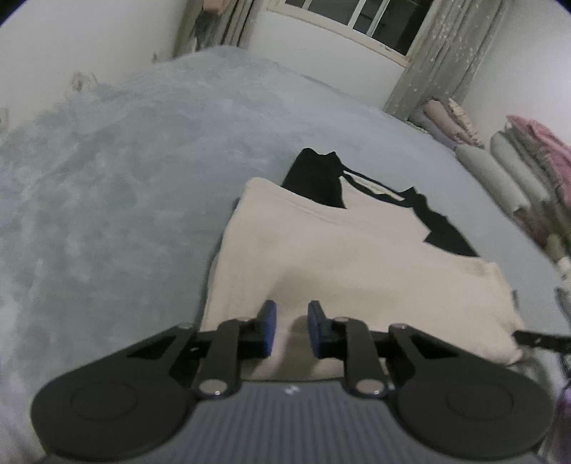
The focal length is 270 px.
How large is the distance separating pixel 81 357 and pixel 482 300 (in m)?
0.371

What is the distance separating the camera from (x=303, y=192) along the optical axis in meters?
0.271

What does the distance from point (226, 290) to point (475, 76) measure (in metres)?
3.189

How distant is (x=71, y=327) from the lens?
3.93 inches

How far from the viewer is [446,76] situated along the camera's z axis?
73.91 inches

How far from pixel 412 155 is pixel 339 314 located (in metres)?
0.709

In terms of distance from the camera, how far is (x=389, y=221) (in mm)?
311

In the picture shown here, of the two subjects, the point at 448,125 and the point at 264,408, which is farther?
the point at 448,125

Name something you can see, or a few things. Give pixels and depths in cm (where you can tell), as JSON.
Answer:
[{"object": "window", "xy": [360, 21]}, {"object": "wide bed", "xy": [150, 171], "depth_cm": 21.1}]

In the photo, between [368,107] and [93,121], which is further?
[368,107]

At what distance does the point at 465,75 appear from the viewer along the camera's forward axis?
186.0 cm

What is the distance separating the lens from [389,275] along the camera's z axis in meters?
0.208

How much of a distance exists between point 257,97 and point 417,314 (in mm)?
541

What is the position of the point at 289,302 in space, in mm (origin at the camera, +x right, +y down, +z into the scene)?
(-1, 33, 158)

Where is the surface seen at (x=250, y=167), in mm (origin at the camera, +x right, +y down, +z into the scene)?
(-46, -88, 284)

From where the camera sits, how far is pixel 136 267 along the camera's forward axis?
0.146 metres

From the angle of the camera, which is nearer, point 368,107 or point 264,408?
point 264,408

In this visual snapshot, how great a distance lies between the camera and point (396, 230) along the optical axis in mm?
300
